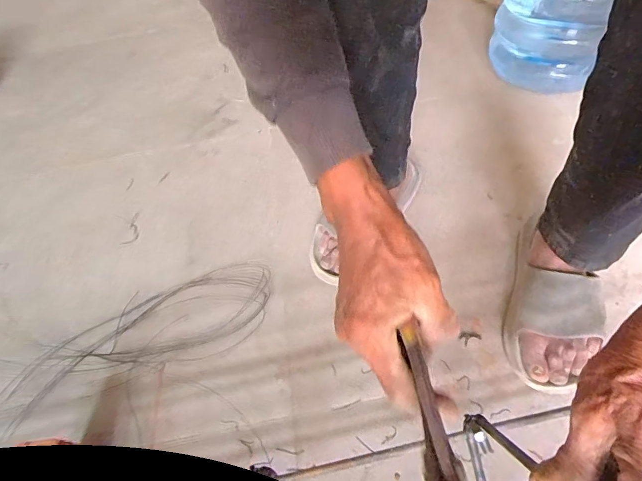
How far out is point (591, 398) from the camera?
22.7 cm

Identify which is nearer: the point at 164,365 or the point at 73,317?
the point at 164,365

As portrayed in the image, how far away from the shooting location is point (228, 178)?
2.632ft

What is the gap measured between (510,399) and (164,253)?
56.5cm

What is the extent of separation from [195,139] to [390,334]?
76.0 centimetres

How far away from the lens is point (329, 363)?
1.756 ft

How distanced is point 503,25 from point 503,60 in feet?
0.231

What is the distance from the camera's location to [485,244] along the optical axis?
61.6 centimetres

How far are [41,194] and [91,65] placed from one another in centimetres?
53.6

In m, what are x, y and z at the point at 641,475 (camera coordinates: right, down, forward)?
(0.168, 0.124, 0.198)

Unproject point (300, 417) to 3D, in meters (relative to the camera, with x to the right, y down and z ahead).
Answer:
(-0.025, 0.223, 0.502)

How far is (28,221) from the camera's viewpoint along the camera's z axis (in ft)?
2.584

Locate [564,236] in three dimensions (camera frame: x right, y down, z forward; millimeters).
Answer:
(267, -5, 419)

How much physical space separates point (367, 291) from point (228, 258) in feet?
1.494

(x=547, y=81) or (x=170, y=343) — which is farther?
(x=547, y=81)

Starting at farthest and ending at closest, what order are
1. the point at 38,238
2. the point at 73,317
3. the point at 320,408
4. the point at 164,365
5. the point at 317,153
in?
1. the point at 38,238
2. the point at 73,317
3. the point at 164,365
4. the point at 320,408
5. the point at 317,153

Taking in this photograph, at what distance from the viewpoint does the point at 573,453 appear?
0.233 m

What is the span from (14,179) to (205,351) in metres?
0.632

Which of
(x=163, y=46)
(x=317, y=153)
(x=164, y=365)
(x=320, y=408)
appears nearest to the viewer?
(x=317, y=153)

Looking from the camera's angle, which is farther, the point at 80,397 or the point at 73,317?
the point at 73,317

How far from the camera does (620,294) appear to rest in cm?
52.9

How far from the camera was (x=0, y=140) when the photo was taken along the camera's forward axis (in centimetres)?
93.3

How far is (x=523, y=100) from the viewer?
32.91 inches
